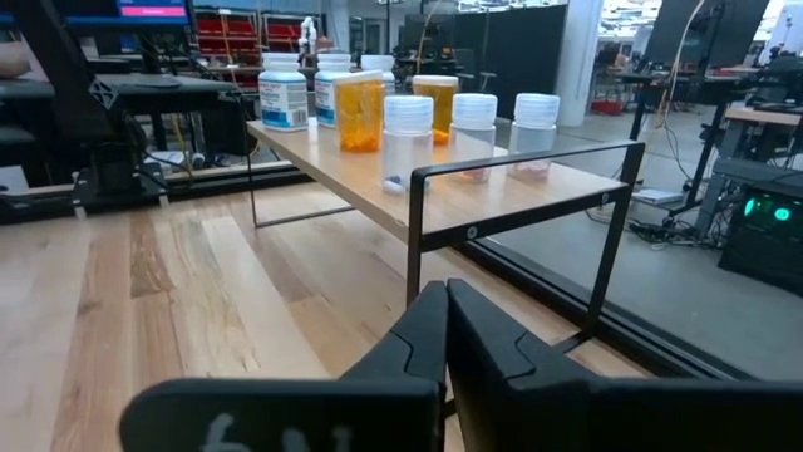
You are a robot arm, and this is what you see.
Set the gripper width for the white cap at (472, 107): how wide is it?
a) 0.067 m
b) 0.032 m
b
